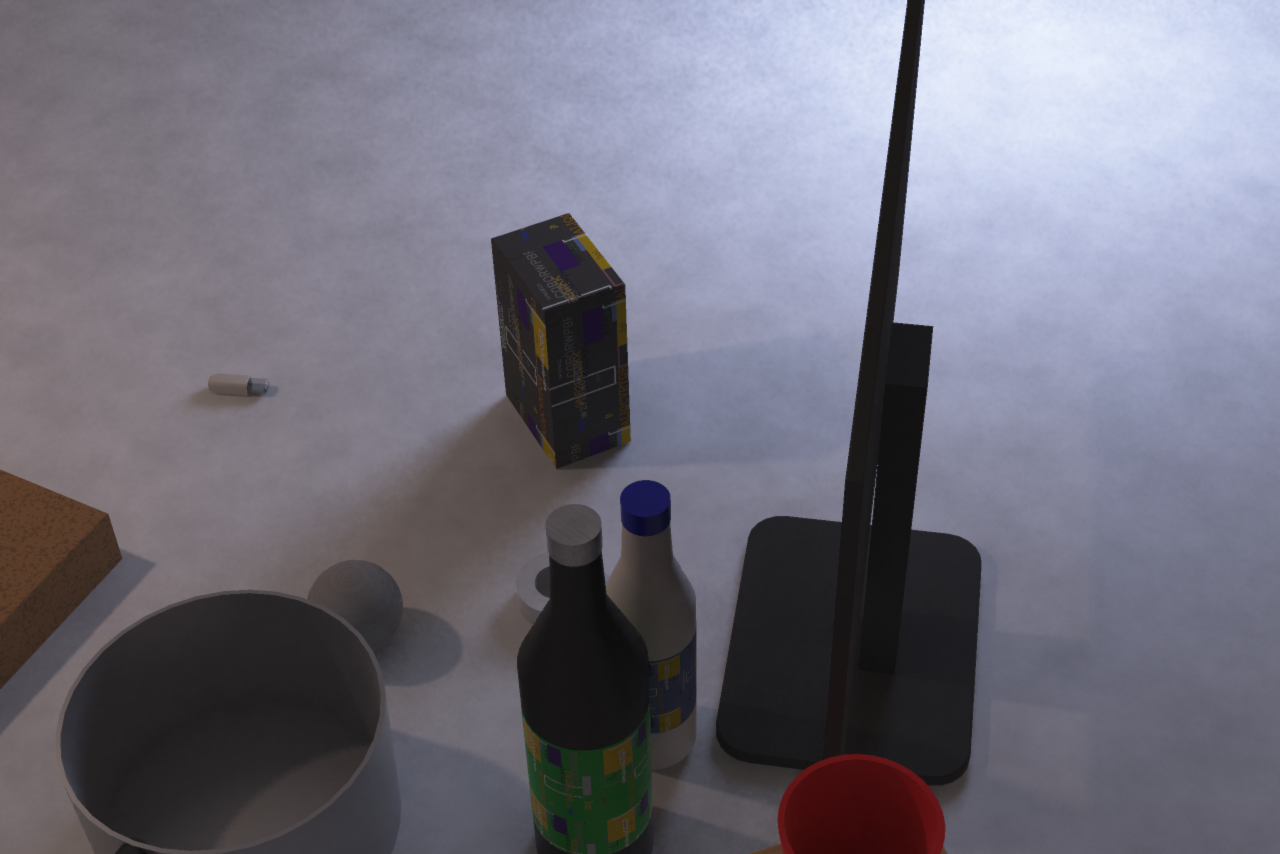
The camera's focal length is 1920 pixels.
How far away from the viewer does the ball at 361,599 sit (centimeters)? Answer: 131 centimetres
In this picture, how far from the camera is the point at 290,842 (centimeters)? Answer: 112 centimetres
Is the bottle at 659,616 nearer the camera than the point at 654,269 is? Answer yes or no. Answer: Yes
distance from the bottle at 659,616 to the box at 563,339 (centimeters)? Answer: 29 centimetres
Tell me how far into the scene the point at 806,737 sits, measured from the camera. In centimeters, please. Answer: 128 centimetres
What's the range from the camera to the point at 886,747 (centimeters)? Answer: 127 centimetres
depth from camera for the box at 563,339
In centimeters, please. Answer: 139 centimetres
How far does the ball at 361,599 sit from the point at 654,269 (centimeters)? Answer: 47 centimetres
